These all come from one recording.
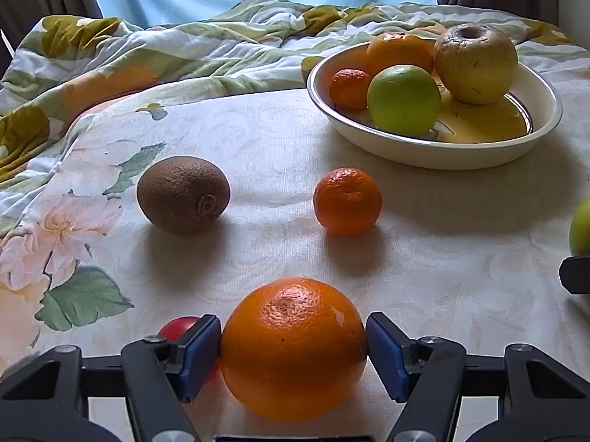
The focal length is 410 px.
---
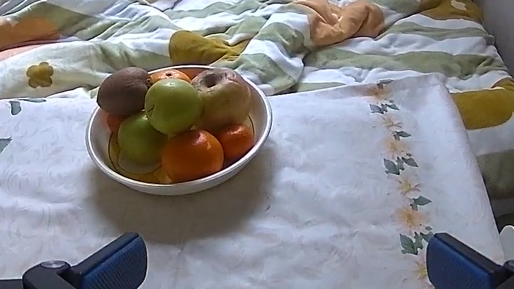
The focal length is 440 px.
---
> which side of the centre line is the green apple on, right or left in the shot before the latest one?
right
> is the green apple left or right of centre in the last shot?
left
